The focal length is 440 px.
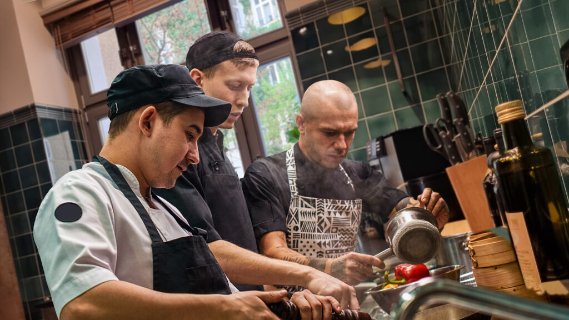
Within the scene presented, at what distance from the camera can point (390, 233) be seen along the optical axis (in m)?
0.69

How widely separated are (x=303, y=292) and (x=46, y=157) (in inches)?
31.9

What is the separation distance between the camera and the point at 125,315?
0.45 m

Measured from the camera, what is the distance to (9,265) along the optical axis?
4.16 feet

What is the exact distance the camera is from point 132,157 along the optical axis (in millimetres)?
596

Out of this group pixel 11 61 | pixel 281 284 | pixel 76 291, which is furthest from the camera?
pixel 11 61

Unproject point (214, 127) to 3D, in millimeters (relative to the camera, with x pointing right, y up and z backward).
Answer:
(-116, 54, -735)

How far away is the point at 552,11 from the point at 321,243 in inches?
17.3

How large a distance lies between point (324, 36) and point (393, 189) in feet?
0.98

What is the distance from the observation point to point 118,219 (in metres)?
0.53

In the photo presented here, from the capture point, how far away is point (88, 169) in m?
0.57

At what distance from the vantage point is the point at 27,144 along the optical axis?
1.08 meters

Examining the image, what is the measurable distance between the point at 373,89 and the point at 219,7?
13.4 inches

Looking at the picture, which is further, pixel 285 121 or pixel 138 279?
pixel 285 121

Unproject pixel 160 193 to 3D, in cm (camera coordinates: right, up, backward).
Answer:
(-19, -5, -66)

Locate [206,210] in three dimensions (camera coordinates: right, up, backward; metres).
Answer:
(-0.12, -0.08, -0.68)

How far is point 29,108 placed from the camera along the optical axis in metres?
0.86

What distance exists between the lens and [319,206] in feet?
2.37

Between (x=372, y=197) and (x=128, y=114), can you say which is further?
(x=372, y=197)

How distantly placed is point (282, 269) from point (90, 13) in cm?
69

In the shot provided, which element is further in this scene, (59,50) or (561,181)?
(59,50)

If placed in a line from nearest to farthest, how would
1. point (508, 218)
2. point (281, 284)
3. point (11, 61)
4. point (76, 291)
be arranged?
1. point (76, 291)
2. point (508, 218)
3. point (281, 284)
4. point (11, 61)

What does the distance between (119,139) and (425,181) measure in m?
0.58
